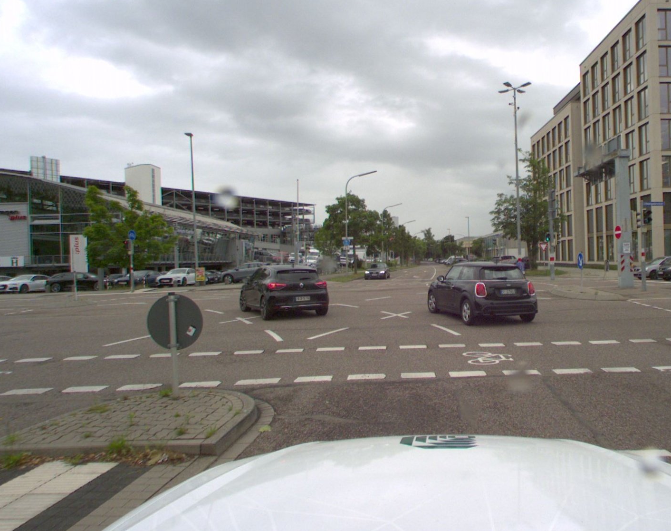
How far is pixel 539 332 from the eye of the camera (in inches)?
342

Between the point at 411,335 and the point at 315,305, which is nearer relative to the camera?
the point at 411,335

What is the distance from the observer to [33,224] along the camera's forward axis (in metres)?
54.5

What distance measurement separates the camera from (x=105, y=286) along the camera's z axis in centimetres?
3761

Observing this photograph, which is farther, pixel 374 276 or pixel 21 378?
pixel 374 276

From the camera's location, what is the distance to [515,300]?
950 cm

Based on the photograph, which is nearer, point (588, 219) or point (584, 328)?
point (584, 328)

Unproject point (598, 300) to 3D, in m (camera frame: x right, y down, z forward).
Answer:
(8.45, 1.15, 13.47)

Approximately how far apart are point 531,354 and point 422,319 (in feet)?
14.8

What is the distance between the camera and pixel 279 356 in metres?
7.93

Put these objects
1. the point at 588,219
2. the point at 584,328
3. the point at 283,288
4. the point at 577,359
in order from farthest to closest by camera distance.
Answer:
the point at 588,219
the point at 283,288
the point at 584,328
the point at 577,359

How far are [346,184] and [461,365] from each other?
3613 cm

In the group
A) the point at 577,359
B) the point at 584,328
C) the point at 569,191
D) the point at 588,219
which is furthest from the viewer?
the point at 569,191

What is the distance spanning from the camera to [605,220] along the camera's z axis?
4963 cm

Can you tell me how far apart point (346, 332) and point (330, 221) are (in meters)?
36.4

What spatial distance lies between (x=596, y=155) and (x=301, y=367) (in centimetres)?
2108

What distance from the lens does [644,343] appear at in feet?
23.5

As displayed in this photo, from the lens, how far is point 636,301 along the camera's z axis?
12.9 metres

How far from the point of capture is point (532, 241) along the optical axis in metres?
42.0

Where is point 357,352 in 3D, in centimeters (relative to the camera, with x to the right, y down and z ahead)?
(42, 142, 770)

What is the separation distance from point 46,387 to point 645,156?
49136 millimetres

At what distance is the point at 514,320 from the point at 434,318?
2.08m

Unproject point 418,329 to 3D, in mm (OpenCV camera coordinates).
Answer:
(1837, 1346, 9750)
